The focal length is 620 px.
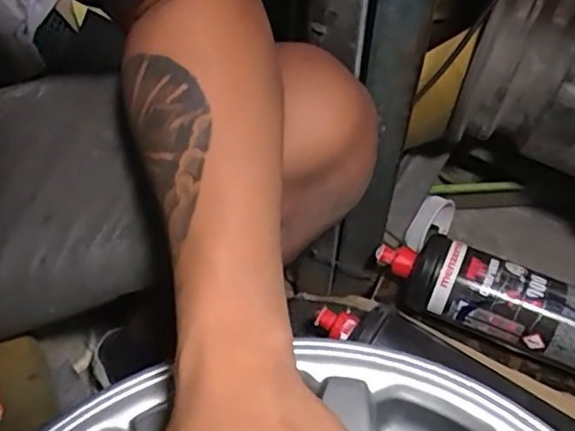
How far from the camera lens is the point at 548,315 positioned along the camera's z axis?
578mm

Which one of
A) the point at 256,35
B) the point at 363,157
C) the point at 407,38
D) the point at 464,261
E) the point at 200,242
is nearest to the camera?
the point at 200,242

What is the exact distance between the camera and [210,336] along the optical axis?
29.5 cm

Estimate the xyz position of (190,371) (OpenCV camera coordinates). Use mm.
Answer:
(-45, 73, 294)

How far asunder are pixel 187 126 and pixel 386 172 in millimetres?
270

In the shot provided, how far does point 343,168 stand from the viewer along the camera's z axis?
1.314ft

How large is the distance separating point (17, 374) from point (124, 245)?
0.169 m

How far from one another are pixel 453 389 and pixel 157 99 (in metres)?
0.248

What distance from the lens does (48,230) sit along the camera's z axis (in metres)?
0.432

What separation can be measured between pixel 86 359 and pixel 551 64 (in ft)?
2.071

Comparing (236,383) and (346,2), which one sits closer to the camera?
(236,383)

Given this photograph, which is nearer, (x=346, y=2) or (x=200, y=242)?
(x=200, y=242)

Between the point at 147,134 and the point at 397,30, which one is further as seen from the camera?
the point at 397,30

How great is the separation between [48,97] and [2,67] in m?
0.547

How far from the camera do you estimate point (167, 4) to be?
342 mm

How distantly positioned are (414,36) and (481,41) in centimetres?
19.4

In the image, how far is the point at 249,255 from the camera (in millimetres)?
314

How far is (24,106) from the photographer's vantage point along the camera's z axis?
1.476 ft

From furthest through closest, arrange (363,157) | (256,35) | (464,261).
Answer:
(464,261)
(363,157)
(256,35)

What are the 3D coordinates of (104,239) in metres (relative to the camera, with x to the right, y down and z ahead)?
(-0.126, 0.017, 0.435)

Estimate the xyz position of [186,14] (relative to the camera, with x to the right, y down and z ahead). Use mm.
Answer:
(-55, -111, 345)

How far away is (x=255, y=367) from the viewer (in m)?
0.286

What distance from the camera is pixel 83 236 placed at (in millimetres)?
434
